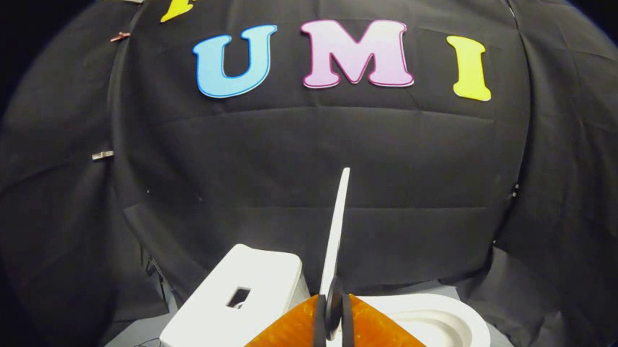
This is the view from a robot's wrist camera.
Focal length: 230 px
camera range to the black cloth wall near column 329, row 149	85 centimetres.
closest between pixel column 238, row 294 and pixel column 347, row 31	Pixel column 238, row 294.
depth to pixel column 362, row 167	86 centimetres.
